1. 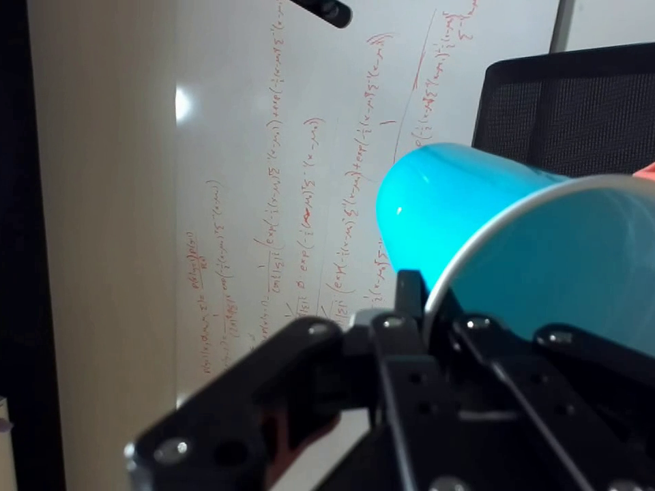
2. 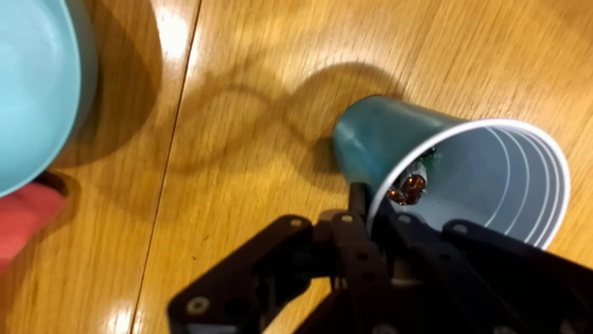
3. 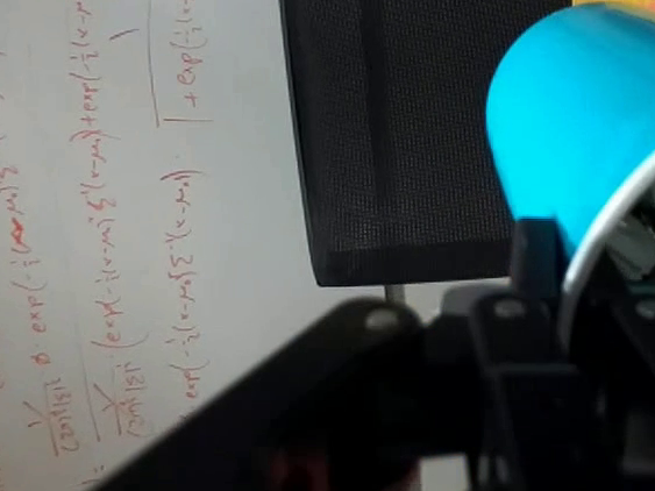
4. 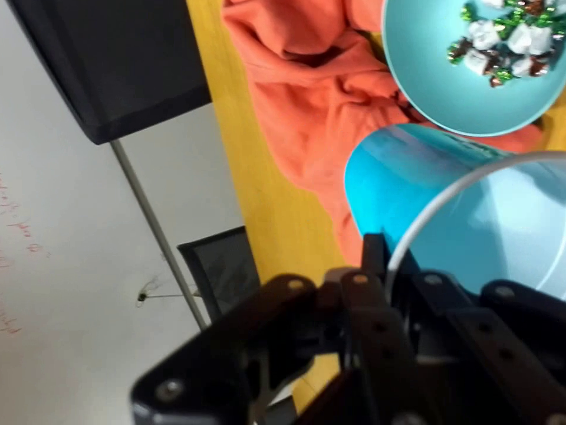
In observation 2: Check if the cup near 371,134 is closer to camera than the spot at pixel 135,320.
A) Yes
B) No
A
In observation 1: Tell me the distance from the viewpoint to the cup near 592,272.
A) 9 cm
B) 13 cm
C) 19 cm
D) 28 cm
C
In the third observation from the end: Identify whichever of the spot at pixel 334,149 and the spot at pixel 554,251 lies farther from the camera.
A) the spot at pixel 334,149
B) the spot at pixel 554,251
B
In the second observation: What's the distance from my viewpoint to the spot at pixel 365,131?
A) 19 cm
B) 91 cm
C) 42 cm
A
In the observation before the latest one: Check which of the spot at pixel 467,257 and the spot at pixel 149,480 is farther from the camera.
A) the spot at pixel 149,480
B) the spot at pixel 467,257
B
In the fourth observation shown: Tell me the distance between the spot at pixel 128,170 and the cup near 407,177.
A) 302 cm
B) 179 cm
B
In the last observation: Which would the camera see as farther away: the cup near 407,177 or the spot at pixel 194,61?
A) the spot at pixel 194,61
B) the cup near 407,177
A
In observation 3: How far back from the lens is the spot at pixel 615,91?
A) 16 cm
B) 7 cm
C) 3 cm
A
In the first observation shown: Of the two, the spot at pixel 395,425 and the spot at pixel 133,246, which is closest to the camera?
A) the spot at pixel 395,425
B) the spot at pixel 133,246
A
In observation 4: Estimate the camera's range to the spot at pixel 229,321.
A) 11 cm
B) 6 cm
A
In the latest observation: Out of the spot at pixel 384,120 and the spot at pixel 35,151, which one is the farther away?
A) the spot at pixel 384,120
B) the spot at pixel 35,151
B
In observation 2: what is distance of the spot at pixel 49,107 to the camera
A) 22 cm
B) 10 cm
A
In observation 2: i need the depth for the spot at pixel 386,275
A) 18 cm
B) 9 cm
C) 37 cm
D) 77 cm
B
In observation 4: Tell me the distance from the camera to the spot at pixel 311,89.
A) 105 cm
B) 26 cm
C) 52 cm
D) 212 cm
C
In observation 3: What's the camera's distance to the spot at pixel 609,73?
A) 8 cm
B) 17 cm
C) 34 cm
B
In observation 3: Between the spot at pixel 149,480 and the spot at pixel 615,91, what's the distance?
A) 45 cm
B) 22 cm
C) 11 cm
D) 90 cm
C
